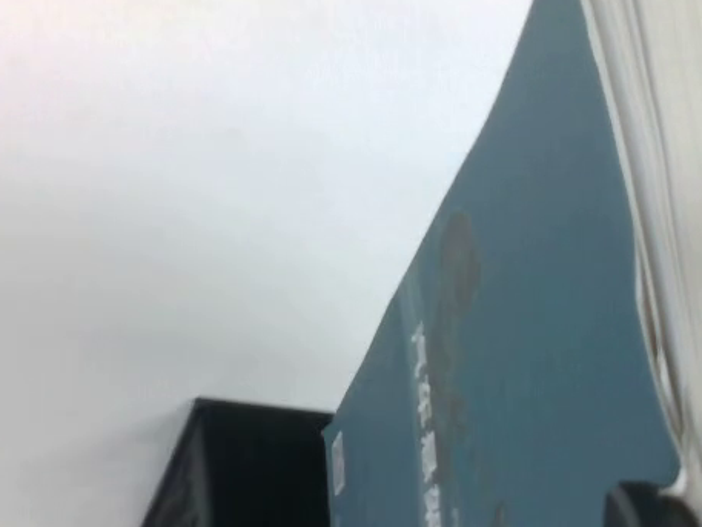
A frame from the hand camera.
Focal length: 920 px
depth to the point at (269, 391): 0.531 meters
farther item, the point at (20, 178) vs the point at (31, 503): The point at (31, 503)
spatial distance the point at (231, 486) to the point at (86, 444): 0.095 meters
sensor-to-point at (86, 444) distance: 0.515 meters
